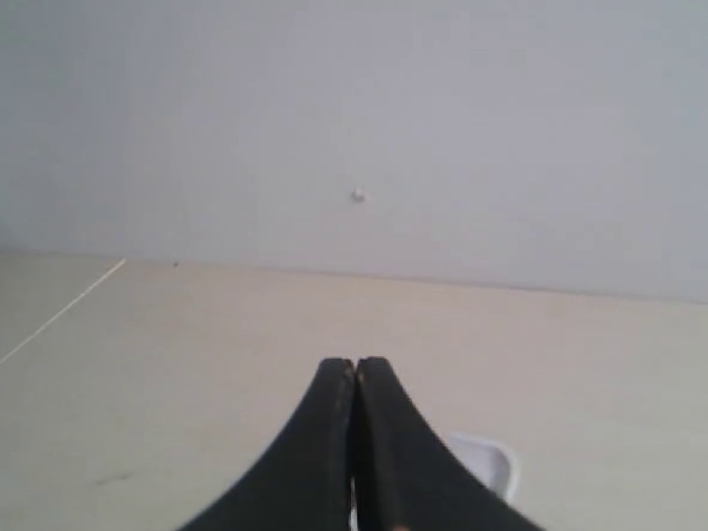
**what is distance of the point at 441,471 to the camera
I need it in metres. Leave out the unit.**
0.078

**what is distance of the point at 285,501 to the camera
I need it in metres. Leave out the unit.**
0.071

**what is distance of the point at 301,343 to the camera
I need it in metres. Leave out the unit.**
0.706

**what is distance of the point at 605,361 to the camera
I need it in metres. Leave out the unit.**
0.568

**what is distance of the point at 102,502 to the camera
I need it in metres. Leave out the unit.**
0.593

